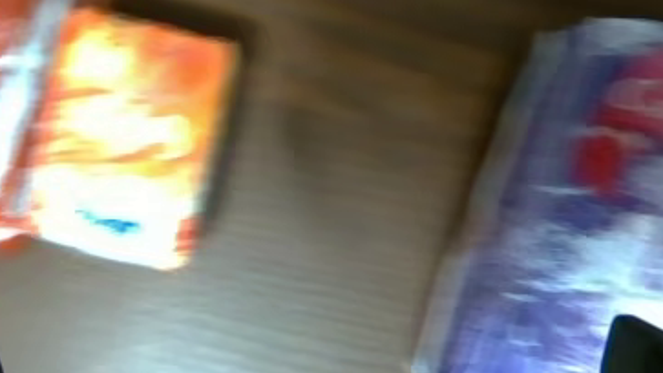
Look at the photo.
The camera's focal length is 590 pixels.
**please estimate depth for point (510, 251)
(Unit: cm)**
16.0 cm

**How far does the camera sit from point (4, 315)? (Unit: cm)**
20.8 cm

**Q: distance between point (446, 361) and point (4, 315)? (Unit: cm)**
15.5 cm

